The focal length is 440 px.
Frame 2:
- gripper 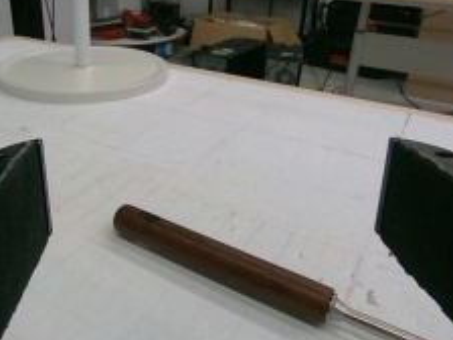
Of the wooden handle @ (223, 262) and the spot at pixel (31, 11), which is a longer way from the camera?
The spot at pixel (31, 11), it's more distant.
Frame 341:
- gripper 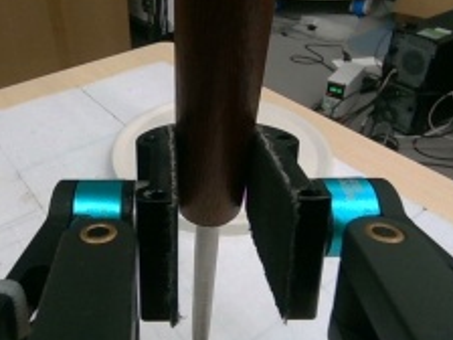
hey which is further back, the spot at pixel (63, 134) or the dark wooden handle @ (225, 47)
Looks like the spot at pixel (63, 134).
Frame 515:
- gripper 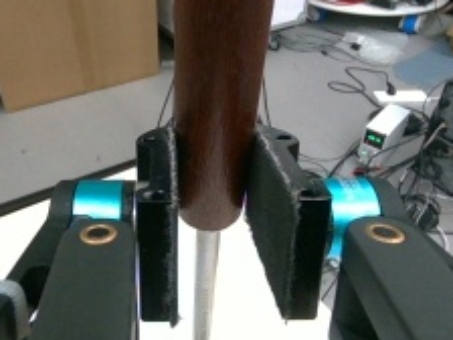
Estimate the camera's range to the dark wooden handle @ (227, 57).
The depth is 84 mm.
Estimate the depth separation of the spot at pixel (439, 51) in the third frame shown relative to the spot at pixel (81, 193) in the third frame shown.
2332 mm farther.
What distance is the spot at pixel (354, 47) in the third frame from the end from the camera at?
Estimated at 2038 mm.
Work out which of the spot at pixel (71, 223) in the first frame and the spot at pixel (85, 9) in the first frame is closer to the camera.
That's the spot at pixel (71, 223) in the first frame.
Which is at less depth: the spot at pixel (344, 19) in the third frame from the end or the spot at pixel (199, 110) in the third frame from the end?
Going with the spot at pixel (199, 110) in the third frame from the end.
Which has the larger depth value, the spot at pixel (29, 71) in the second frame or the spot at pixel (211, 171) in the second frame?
It would be the spot at pixel (29, 71) in the second frame.
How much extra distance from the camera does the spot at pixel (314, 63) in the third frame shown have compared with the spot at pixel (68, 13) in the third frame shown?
574 mm farther.
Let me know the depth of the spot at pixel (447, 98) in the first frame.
The spot at pixel (447, 98) in the first frame sits about 2426 mm away.
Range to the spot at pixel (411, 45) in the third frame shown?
2459 mm from the camera.
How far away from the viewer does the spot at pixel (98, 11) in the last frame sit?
The camera is 1759 mm from the spot at pixel (98, 11) in the last frame.
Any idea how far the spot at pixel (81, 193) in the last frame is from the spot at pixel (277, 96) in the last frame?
1995 mm or so.
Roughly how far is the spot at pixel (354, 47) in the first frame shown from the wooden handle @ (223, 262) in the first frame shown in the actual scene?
I get 1994 mm.
